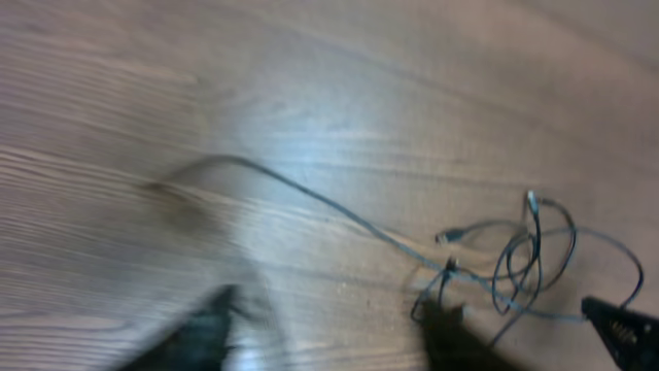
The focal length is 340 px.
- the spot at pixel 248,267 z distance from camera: 40.5 centimeters.
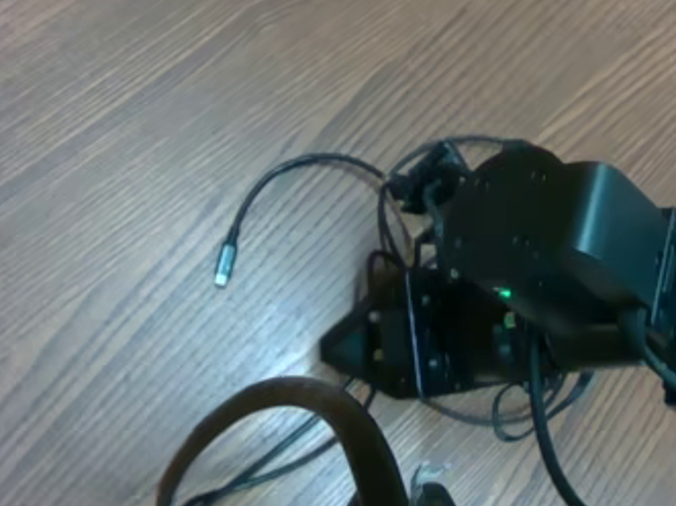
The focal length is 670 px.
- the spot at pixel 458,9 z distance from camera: 56.4 centimeters.
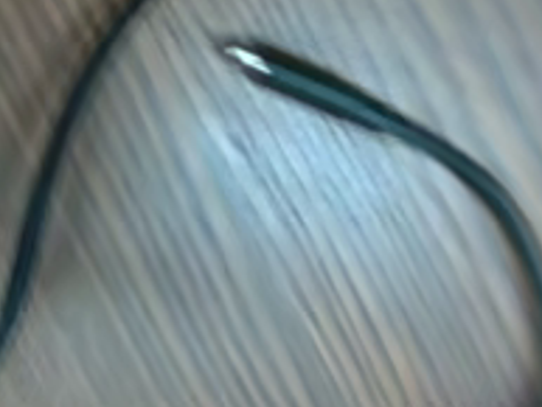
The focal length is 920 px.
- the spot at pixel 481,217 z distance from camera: 21.1 centimeters.
